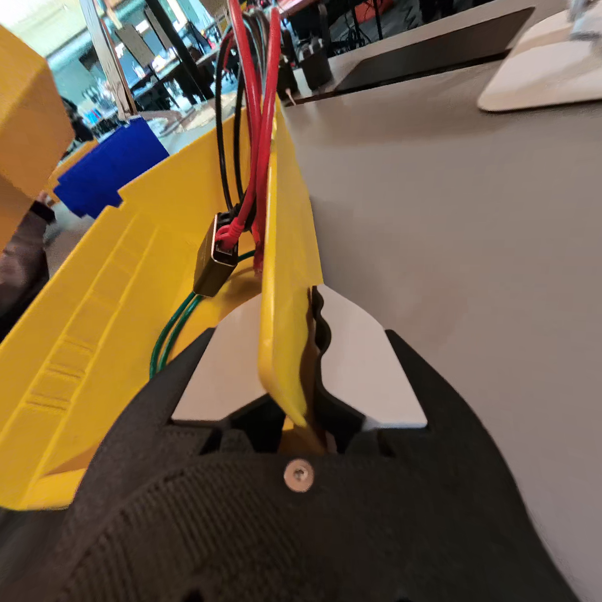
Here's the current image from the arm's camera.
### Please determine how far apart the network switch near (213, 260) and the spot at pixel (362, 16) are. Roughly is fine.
3683 mm

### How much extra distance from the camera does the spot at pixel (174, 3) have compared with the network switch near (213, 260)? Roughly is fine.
4443 mm

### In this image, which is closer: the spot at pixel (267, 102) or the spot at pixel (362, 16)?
The spot at pixel (267, 102)

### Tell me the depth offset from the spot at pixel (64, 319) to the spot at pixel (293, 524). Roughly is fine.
-158 mm

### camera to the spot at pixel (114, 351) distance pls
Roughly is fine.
221 mm

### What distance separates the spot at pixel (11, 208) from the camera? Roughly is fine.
347 mm

